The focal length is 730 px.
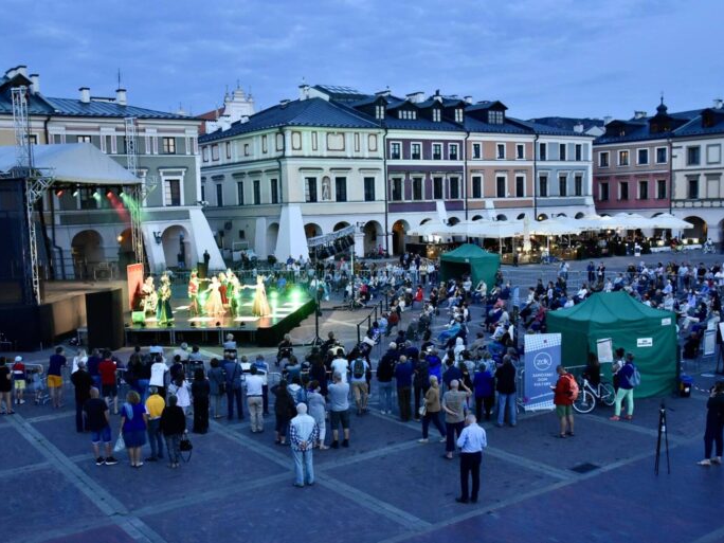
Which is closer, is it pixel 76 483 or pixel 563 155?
pixel 76 483

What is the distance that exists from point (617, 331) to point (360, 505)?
816 centimetres

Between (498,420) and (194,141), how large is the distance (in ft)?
117

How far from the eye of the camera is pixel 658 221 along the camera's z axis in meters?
48.0

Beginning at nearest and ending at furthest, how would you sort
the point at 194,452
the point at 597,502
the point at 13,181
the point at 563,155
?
the point at 597,502 → the point at 194,452 → the point at 13,181 → the point at 563,155

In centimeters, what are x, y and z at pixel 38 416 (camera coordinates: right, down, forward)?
(-700, 314, 1566)

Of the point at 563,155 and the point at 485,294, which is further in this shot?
the point at 563,155

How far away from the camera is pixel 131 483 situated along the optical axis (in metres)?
11.7

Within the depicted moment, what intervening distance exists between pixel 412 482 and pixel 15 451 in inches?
291

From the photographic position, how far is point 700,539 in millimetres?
9301

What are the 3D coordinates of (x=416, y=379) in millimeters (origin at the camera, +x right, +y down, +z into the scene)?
(1105, 2189, 14756)

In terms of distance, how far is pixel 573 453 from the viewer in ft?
41.7

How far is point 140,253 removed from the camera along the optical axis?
1107 inches

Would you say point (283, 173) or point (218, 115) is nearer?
point (283, 173)

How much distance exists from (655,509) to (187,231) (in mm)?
38944

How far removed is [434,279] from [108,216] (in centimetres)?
1983

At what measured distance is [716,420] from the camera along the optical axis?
11.7 meters

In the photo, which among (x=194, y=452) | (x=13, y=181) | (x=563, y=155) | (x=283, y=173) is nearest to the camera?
(x=194, y=452)

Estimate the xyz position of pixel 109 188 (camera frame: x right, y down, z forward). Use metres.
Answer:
(-11.37, -3.72, 32.59)

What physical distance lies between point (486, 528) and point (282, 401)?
15.7ft

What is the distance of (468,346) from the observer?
21.5 metres

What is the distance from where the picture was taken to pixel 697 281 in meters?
32.8

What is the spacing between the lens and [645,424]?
565 inches
